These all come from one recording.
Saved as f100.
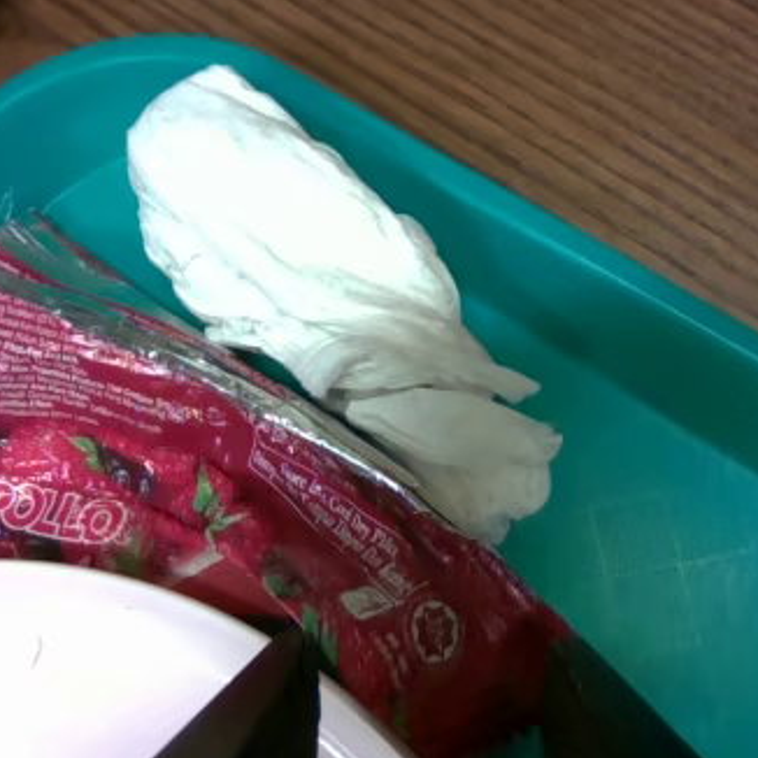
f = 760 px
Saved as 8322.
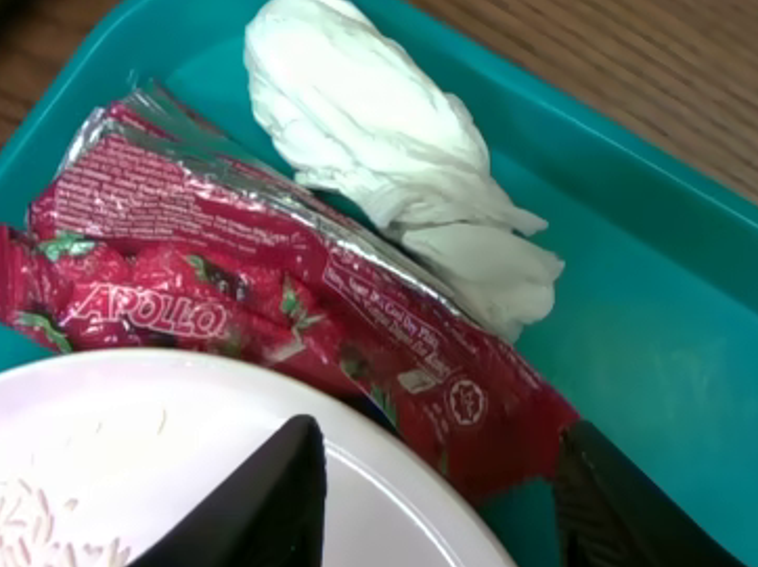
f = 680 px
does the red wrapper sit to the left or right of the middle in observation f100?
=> left
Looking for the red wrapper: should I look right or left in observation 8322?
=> left
